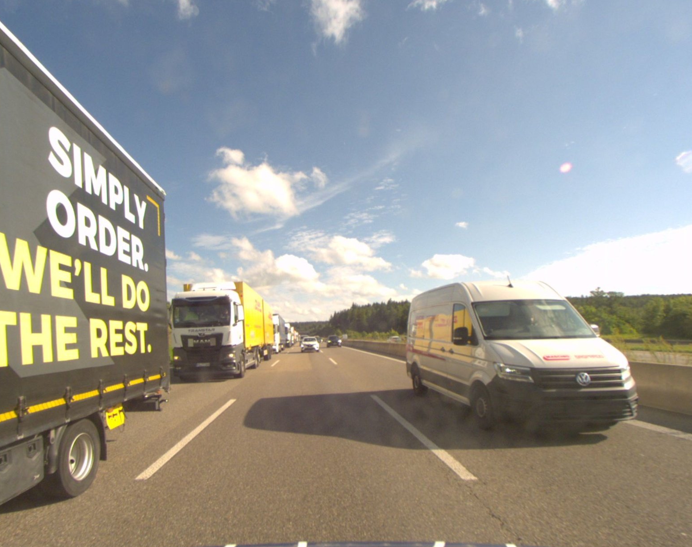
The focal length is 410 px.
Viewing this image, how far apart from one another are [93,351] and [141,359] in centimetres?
115

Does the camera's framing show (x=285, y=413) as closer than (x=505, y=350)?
No

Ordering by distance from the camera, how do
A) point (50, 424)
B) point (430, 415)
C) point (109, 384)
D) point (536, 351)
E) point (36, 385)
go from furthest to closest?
point (430, 415) > point (536, 351) > point (109, 384) > point (50, 424) > point (36, 385)

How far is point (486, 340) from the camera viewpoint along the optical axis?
25.6 feet

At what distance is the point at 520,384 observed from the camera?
22.4 ft

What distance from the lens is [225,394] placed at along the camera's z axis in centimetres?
1165

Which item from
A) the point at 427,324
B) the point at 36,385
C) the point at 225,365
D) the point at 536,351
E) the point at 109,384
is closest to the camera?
the point at 36,385

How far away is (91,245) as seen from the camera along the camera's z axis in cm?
409

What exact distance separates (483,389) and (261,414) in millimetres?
4623

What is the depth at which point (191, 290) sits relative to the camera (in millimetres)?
16759

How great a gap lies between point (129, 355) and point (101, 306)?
940mm

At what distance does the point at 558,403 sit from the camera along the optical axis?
6645 millimetres

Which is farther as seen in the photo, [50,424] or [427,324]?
[427,324]

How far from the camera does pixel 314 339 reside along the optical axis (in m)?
42.9

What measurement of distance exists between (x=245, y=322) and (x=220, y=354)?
2.60 meters

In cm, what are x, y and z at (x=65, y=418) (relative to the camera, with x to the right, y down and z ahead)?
(-257, 130, 329)

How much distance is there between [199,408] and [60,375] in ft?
21.3

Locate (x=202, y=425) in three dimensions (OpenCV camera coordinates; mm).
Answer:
(-2865, 2976, 7435)

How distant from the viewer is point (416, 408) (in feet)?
29.4

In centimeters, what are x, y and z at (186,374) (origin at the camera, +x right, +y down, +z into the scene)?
(-592, 370, 1408)

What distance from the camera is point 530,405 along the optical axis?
667 cm

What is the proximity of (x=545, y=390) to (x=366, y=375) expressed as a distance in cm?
1002

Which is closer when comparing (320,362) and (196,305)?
(196,305)
